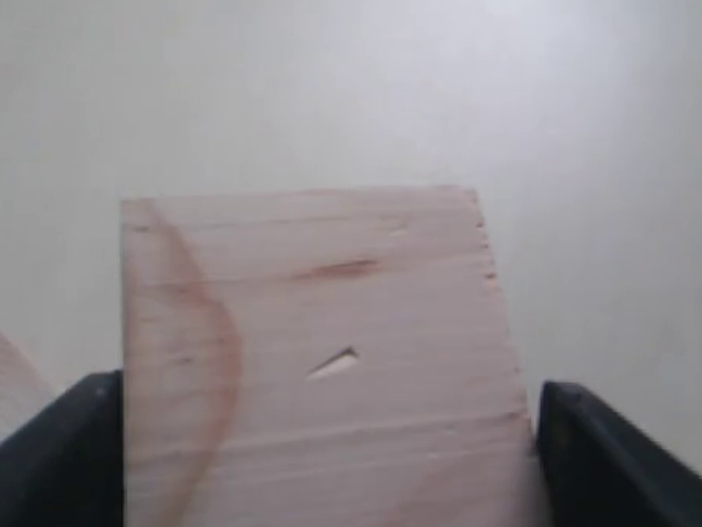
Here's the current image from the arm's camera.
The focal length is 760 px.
The camera's distance to point (27, 252) comes out to 334 mm.
In camera coordinates, point (36, 145) has a depth of 360 mm.
The camera sees point (547, 50) at a depth of 421 mm.
